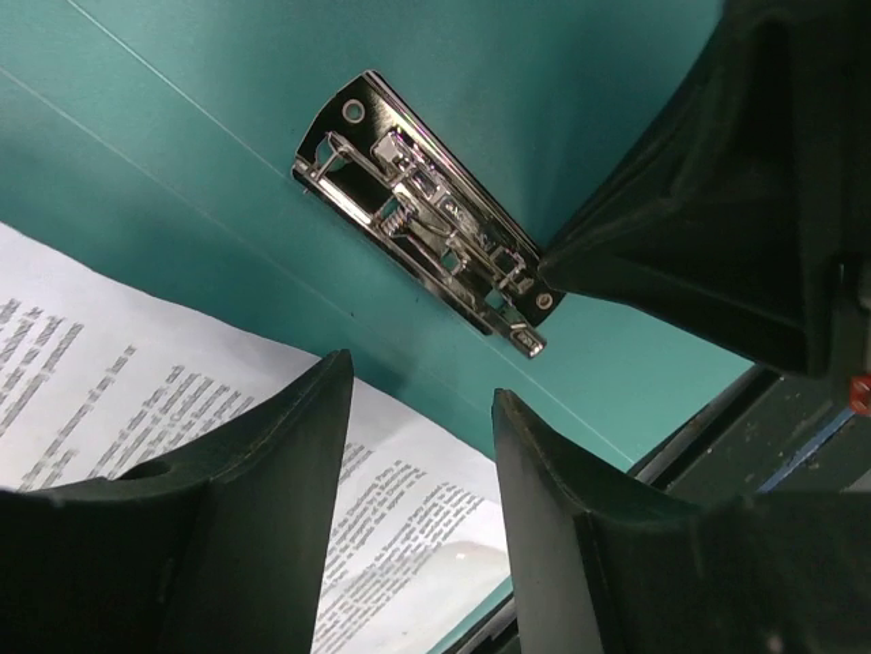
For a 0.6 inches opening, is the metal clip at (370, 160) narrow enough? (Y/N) N
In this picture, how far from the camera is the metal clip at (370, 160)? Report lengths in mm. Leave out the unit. 142
